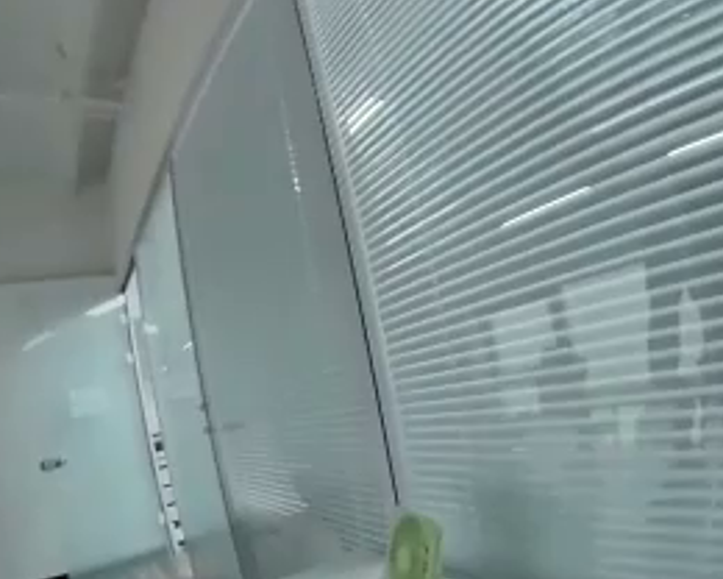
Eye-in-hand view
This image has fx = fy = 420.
Would you say the surface at (137,157) sits under 3 ft away from the camera? (yes/no)
No.

Estimate how far the surface at (12,488) lies from the surface at (432,165) in the physical scene.
10.1 ft.

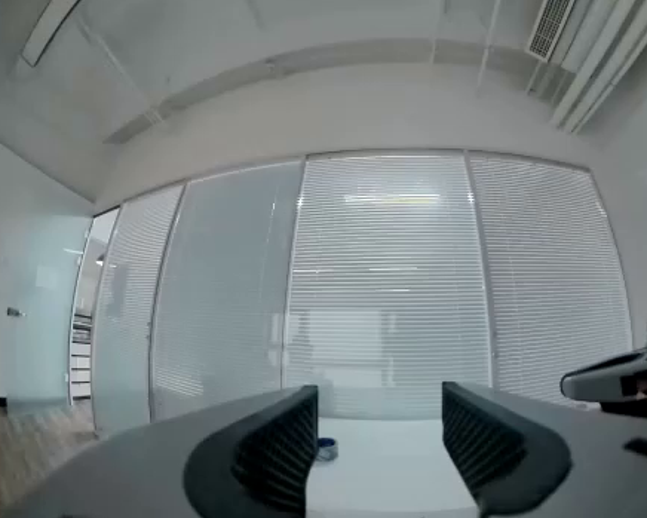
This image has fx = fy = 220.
Would you say the surface at (380,199) sits under 7 ft away from the camera? (yes/no)
Yes.

Estimate how far the surface at (566,236) lies from the surface at (333,405) in the physical scene.
5.2 ft.

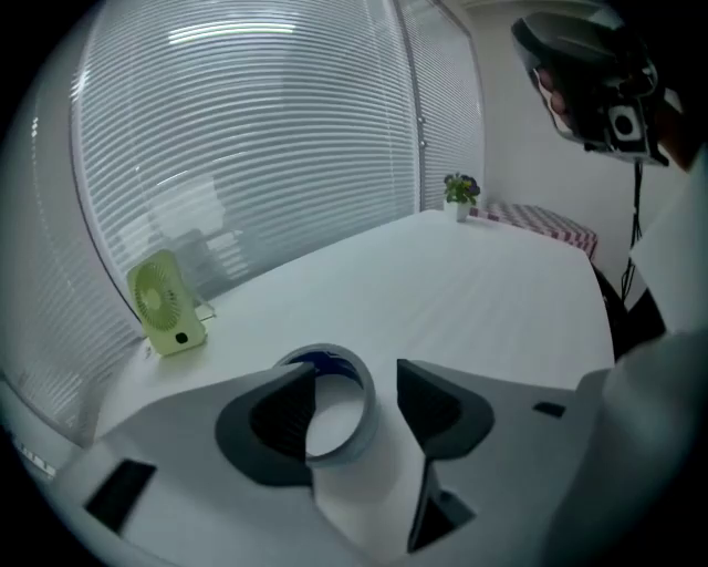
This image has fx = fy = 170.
Would you say the surface at (206,319) sits under 2 ft away from the camera? (yes/no)
Yes.

Estimate how far the surface at (357,249) lies from the surface at (206,319) in the physical scene.
1.2 ft.

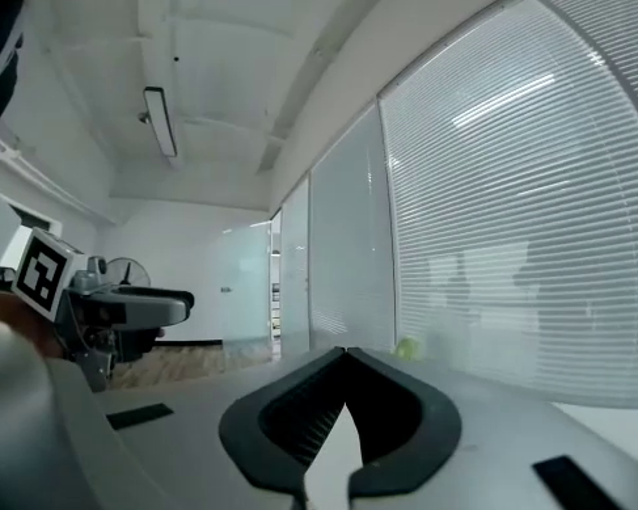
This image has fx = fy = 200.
Would you say the surface at (326,169) sits under 2.1 ft away from the camera? (yes/no)
No.

Estimate how far the surface at (320,60) lies from the surface at (187,226) in the physical scene.
9.4 ft.

